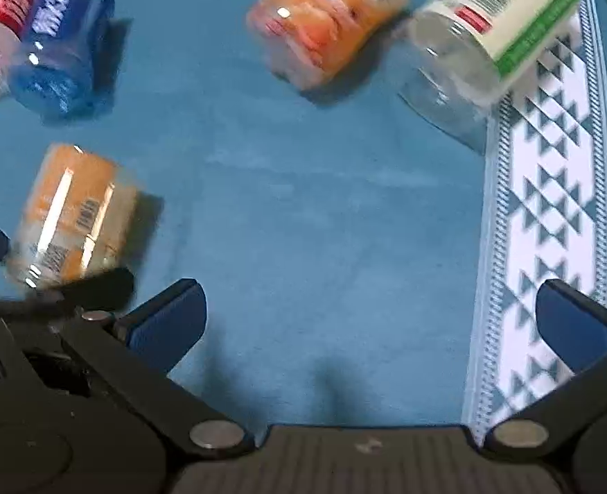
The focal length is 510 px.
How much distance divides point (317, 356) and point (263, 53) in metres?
0.17

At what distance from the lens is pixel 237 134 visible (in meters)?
0.30

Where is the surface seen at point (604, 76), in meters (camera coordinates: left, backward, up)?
(-0.172, -0.249, 0.094)

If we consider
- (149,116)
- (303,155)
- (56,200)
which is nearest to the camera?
(56,200)

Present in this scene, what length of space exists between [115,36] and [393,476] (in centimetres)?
37.4

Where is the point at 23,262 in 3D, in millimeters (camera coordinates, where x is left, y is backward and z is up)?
(143, -237, -13)

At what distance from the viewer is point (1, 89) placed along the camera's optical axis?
0.36 m

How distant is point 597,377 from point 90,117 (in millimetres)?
341

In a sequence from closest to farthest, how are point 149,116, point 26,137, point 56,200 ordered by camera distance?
point 56,200 → point 149,116 → point 26,137

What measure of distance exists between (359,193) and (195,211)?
0.09 meters

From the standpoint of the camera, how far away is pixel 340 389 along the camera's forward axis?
242 mm

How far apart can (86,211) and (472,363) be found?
198 mm

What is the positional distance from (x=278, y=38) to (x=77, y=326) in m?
0.20

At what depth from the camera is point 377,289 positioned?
9.91 inches

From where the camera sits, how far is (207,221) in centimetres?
28.5

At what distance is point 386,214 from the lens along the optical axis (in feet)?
0.86

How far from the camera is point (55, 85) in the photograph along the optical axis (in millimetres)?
299

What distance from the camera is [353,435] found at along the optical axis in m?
0.06

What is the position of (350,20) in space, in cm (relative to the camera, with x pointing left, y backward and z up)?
(-2.3, -25.0, 11.7)

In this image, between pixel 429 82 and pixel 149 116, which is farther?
pixel 149 116

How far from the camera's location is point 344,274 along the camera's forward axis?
0.26 metres

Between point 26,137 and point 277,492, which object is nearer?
point 277,492
